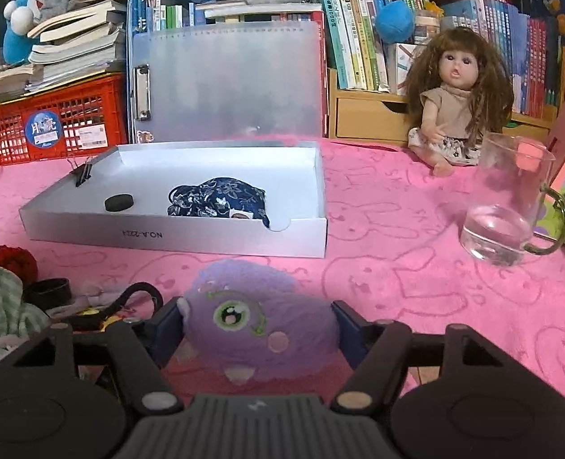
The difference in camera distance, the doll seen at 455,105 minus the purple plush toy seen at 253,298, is thirty-three centimetres.
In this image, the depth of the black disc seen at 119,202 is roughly thirty-four centimetres.
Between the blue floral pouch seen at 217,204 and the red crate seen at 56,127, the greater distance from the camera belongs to the red crate.
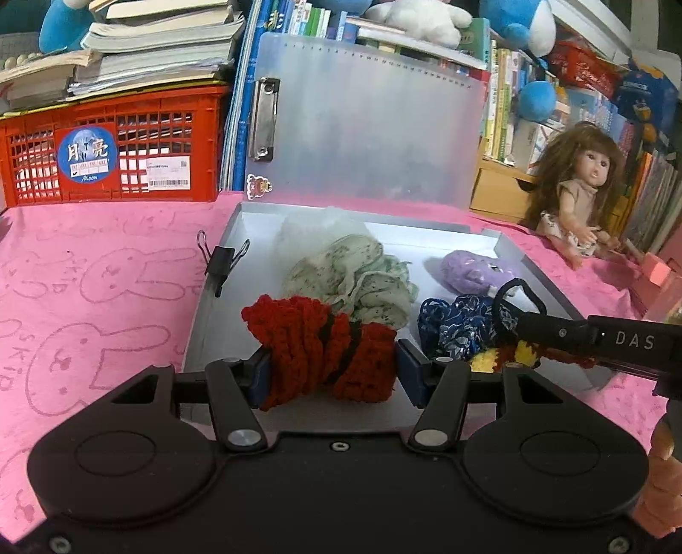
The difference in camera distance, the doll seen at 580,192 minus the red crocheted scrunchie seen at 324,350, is twenty-eight centimetres.
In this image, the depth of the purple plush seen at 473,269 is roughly twenty-six centimetres.
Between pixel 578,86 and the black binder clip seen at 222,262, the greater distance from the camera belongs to pixel 578,86.
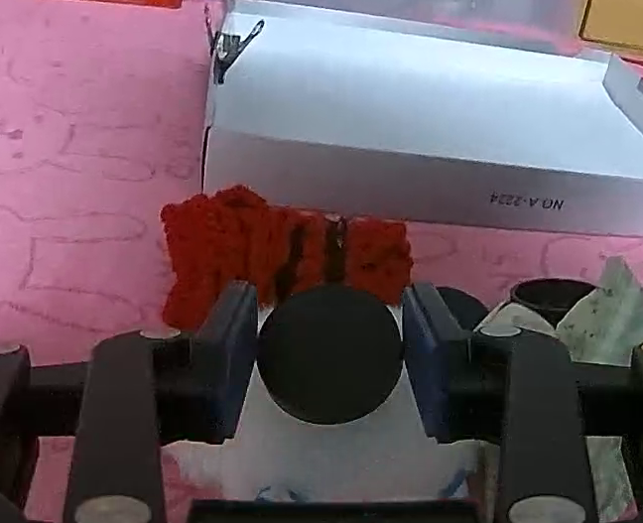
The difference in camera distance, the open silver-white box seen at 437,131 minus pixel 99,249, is fourteen centimetres.
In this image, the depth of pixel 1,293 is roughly twenty-five centimetres.
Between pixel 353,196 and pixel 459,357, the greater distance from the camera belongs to pixel 353,196.
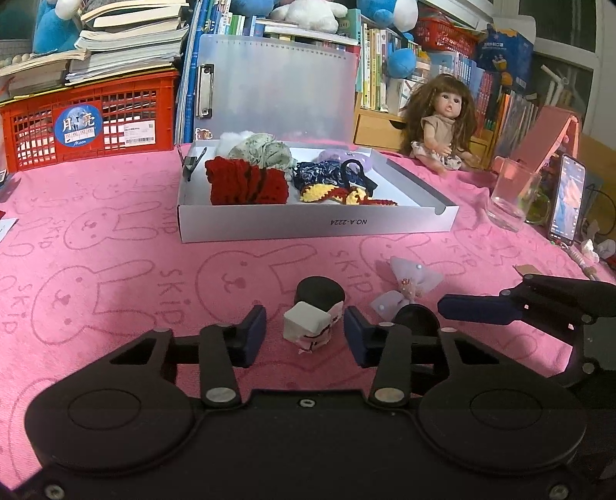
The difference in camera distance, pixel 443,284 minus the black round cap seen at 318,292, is five centimetres.
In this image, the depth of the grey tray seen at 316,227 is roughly twenty-six centimetres.
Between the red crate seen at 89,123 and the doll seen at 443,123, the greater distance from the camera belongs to the doll.
